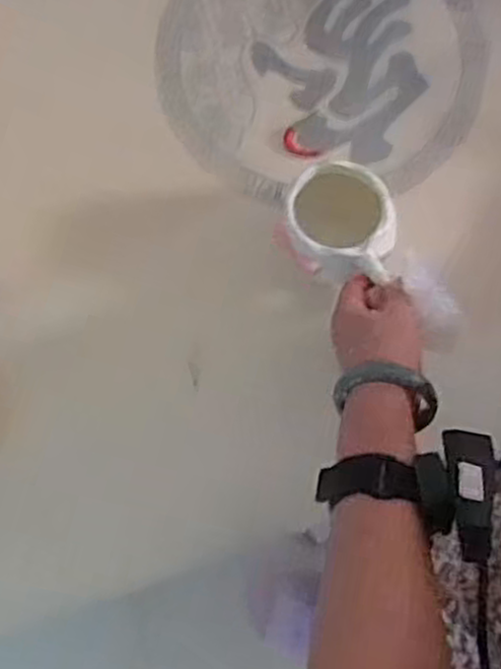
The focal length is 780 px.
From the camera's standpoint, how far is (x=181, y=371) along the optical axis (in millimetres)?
676

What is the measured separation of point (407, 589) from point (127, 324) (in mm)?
362

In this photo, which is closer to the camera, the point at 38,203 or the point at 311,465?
the point at 311,465

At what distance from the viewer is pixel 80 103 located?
719mm

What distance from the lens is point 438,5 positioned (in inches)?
27.83

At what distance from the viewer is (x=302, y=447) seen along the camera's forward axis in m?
0.644

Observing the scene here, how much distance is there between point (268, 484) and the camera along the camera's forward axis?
649 millimetres

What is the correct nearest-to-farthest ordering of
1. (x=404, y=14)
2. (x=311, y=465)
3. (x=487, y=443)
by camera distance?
1. (x=487, y=443)
2. (x=311, y=465)
3. (x=404, y=14)

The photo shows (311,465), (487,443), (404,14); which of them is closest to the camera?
(487,443)

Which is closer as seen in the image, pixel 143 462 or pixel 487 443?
pixel 487 443

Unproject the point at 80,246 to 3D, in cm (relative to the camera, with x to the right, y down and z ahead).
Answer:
(-14.9, -8.1, 70.3)

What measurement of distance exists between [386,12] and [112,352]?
403mm

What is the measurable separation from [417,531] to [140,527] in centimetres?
29.6

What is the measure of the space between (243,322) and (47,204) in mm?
211

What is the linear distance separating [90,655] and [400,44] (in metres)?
1.125

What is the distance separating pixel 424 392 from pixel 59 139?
1.370 ft

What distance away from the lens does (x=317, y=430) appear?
640 mm

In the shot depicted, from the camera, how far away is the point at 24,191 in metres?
0.714

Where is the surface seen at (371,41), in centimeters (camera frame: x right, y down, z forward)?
(11.4, -27.6, 70.5)

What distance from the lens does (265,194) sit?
2.246 ft

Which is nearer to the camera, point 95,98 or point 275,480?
point 275,480

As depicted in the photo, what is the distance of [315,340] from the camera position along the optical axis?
25.48 inches

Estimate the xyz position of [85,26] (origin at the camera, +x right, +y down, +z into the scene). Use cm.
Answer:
(-15.1, -28.4, 70.8)
